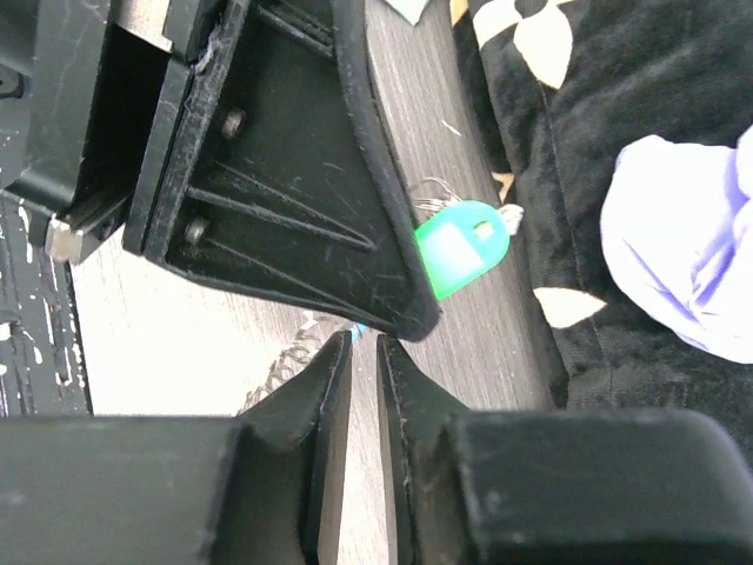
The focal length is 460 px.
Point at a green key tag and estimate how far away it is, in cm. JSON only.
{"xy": [464, 240], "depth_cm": 12.9}
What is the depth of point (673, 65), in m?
0.295
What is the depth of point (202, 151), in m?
0.095
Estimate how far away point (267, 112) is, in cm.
10.2
